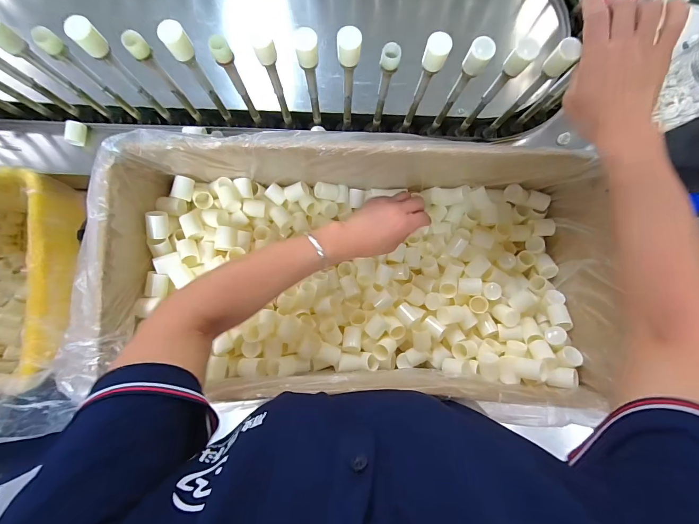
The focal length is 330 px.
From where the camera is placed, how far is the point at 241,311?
0.370 metres

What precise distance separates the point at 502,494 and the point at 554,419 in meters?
0.239

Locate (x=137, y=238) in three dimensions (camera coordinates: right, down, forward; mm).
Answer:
(-279, -30, 432)

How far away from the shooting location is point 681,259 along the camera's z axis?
0.971 ft

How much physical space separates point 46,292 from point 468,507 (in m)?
0.693

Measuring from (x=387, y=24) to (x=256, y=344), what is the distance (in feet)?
2.509

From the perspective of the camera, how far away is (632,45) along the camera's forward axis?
12.95 inches

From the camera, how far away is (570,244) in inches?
19.00

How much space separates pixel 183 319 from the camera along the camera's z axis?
320 millimetres

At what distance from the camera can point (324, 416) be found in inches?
10.19

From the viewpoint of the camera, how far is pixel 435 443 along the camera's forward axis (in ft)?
0.802

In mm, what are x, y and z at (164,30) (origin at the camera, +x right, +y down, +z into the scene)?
(-207, -259, 367)

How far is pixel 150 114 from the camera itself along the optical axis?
58.1 centimetres

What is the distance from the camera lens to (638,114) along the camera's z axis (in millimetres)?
329

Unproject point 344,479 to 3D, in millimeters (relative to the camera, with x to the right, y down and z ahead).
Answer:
(-3, 136, 206)

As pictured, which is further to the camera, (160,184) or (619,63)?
(160,184)

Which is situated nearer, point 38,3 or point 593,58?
point 593,58

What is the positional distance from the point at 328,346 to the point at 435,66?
1.297 feet

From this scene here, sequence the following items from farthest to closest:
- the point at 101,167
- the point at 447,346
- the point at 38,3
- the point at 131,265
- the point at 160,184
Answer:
1. the point at 38,3
2. the point at 447,346
3. the point at 160,184
4. the point at 131,265
5. the point at 101,167

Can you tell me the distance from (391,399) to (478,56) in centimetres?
38.3

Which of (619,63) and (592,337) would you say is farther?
(592,337)

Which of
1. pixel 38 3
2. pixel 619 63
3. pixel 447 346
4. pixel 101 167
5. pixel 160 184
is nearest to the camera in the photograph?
pixel 619 63

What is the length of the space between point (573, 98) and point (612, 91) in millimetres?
35
